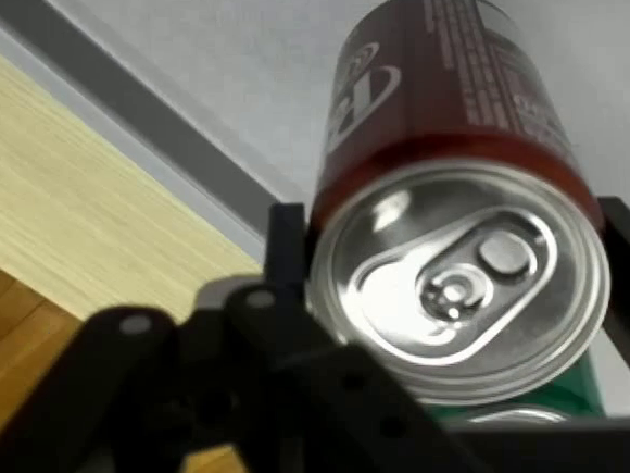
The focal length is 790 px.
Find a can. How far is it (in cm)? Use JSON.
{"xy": [460, 257], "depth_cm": 14.3}
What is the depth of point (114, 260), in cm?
35.4
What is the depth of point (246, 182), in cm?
31.7
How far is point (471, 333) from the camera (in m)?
0.15
